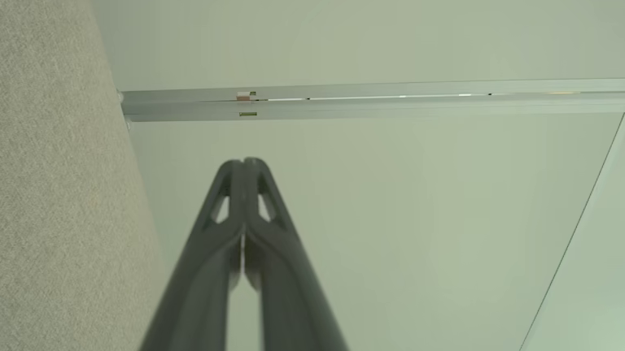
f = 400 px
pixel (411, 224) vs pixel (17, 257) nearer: pixel (17, 257)
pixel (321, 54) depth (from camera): 26.5 inches
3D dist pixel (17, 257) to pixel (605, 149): 35.8 inches
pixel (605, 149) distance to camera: 31.4 inches
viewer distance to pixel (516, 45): 26.6 inches
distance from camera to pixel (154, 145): 29.8 inches
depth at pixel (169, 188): 32.3 inches
